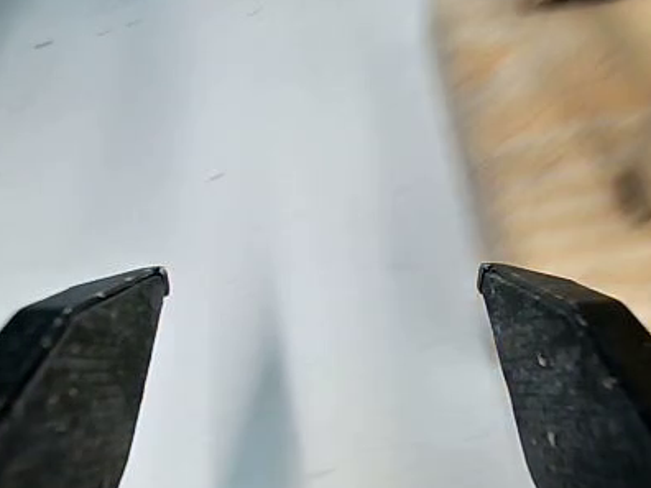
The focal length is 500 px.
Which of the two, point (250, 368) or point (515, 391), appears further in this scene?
point (250, 368)

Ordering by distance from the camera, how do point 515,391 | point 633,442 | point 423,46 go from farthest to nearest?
point 423,46 > point 515,391 > point 633,442

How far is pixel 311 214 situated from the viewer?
0.565 feet

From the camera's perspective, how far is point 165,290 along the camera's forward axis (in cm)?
10.0

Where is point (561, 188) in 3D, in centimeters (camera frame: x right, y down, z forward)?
(7.0, -1.6, 15.0)

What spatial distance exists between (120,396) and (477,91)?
16.0 cm

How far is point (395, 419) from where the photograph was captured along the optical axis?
130 mm

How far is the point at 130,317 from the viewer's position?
84mm

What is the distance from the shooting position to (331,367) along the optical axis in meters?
0.14

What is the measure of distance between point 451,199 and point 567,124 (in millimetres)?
44

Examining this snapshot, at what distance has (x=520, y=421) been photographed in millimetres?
84

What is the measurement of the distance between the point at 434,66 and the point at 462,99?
0.083 feet

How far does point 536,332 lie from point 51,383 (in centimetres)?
6.9

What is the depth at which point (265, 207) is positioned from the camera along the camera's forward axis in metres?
0.18

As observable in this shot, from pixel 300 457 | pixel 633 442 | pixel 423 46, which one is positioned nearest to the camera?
pixel 633 442

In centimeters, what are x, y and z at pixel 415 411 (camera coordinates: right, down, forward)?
(2.4, 4.4, 13.0)

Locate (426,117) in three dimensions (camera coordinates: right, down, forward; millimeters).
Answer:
(37, -47, 187)

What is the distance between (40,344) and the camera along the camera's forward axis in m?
0.06

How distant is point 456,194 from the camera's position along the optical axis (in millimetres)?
164

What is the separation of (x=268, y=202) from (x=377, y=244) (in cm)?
4.4

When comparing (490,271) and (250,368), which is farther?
(250,368)

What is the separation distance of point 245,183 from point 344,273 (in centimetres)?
5.6

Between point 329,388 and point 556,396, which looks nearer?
point 556,396
